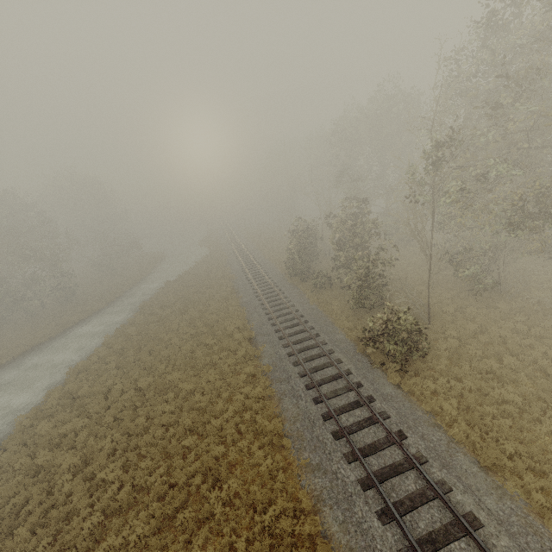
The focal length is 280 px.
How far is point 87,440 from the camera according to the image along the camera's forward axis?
46.0 feet

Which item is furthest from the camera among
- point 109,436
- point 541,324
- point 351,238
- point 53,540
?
point 351,238

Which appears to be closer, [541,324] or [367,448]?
[367,448]

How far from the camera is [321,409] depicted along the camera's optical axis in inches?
486

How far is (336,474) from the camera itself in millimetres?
9727

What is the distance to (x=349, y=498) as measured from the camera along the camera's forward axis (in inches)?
352

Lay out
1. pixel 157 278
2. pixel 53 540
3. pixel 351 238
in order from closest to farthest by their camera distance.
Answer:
pixel 53 540
pixel 351 238
pixel 157 278

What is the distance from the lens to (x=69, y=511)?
1085 centimetres

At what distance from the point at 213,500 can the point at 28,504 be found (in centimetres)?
849

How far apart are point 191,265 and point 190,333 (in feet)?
79.9

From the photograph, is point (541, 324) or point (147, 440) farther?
point (541, 324)

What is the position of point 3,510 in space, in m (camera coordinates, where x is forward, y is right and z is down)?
(11.34, -11.18, 9.62)

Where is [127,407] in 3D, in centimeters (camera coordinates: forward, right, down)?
(1570, -846, 748)

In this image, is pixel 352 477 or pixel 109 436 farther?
pixel 109 436

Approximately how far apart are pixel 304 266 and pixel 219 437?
58.6 feet

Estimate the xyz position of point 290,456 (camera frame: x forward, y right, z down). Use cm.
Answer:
(1104, 57, 723)

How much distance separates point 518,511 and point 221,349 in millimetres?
15292

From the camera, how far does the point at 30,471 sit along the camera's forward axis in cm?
1291

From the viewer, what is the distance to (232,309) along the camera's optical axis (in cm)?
2497

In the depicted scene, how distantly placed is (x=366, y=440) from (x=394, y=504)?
7.40 feet

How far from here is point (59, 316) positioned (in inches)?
1297
